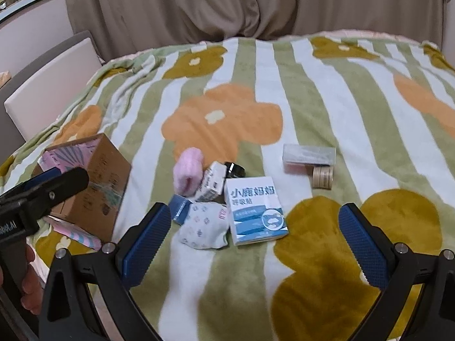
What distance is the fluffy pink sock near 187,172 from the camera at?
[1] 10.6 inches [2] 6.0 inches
1
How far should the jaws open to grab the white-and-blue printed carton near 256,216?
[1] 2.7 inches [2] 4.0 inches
1
